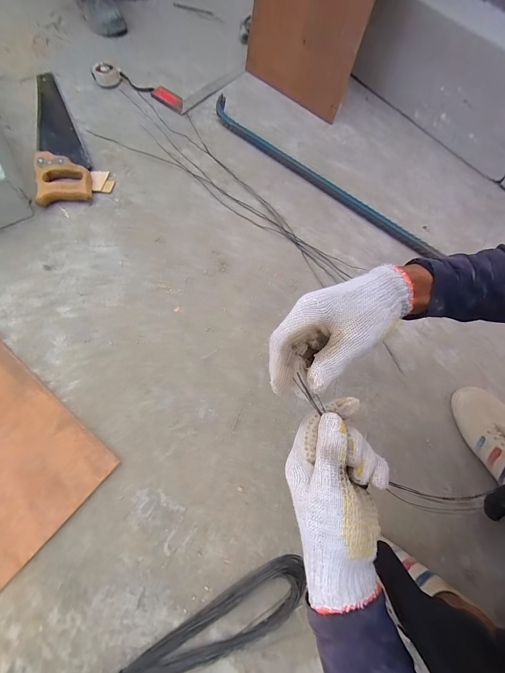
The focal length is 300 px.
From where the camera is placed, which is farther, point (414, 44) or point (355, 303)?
point (414, 44)

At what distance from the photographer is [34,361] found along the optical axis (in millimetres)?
561

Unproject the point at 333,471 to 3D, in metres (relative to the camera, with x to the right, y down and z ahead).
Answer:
(0.065, 0.108, 0.238)

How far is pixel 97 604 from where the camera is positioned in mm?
426

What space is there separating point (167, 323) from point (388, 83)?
81.6 cm

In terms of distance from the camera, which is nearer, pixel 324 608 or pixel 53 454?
pixel 324 608

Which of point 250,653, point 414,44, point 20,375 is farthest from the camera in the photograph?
point 414,44

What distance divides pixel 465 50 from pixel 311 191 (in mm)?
375

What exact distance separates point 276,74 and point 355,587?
1.12 meters

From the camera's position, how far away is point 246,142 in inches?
29.84

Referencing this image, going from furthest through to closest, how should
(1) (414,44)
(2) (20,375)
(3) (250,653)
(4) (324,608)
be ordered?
(1) (414,44)
(2) (20,375)
(3) (250,653)
(4) (324,608)

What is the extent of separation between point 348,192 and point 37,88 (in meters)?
0.96

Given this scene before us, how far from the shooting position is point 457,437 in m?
0.49

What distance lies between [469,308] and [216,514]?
447 millimetres

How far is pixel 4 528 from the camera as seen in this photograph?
1.490 feet

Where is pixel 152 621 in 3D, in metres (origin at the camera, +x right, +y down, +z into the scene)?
(-0.140, 0.400, 0.419)

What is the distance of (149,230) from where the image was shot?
0.67 metres

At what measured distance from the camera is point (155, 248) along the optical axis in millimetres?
653

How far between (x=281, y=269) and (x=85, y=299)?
16.03 inches

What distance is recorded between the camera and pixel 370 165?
2.335ft

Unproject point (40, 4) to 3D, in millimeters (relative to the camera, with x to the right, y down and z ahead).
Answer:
(-807, -1265, 1135)

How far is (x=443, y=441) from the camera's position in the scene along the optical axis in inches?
19.32

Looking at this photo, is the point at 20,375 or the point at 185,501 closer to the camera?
the point at 185,501
